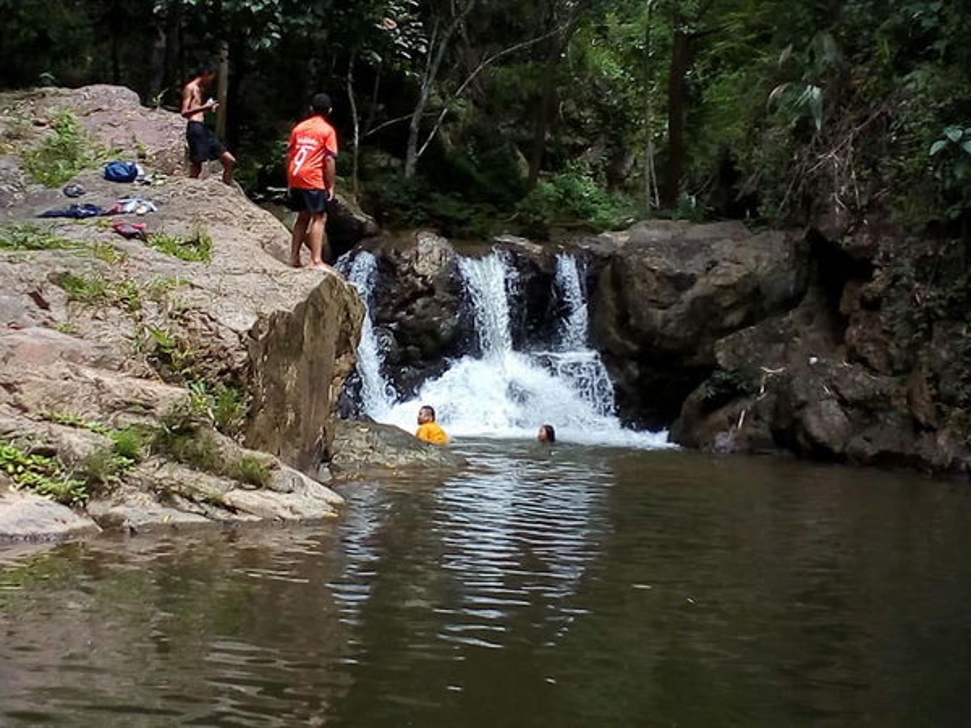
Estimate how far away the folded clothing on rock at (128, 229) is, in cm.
1160.2
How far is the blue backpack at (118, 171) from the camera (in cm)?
1365.6
